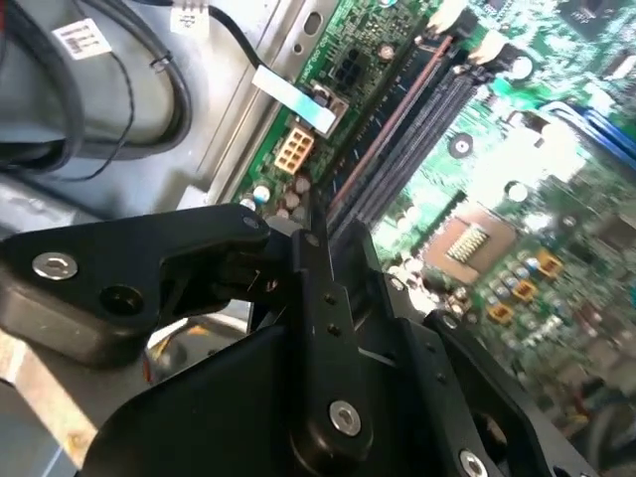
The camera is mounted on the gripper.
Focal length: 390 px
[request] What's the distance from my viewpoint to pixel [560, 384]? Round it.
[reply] 10 inches.
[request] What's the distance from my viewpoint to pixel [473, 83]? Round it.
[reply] 6 inches.
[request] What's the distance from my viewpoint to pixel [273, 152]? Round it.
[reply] 7 inches.
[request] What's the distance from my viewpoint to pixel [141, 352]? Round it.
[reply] 3 inches.
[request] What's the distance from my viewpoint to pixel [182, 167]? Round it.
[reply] 8 inches.
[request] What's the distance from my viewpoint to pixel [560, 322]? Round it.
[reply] 9 inches.
